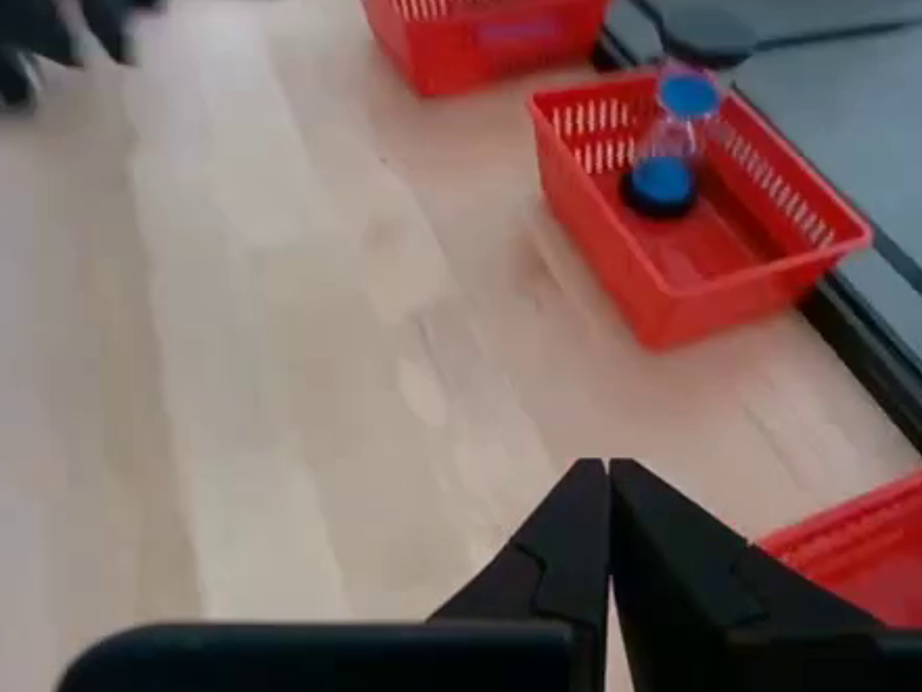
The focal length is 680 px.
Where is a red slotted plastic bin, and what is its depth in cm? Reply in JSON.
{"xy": [463, 38], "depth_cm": 40.6}
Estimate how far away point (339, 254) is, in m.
0.34
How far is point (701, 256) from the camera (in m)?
0.36
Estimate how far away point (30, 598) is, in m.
0.23
